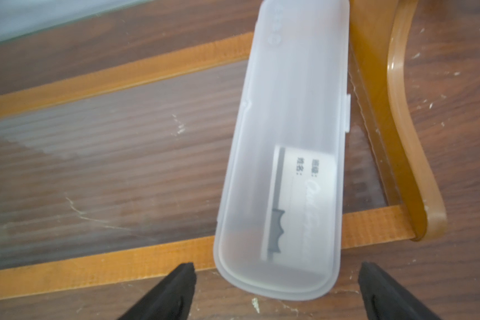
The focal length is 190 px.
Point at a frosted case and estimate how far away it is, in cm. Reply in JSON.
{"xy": [280, 212], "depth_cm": 11.7}
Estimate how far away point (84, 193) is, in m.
0.181
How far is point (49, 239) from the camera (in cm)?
17.2
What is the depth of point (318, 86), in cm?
13.9
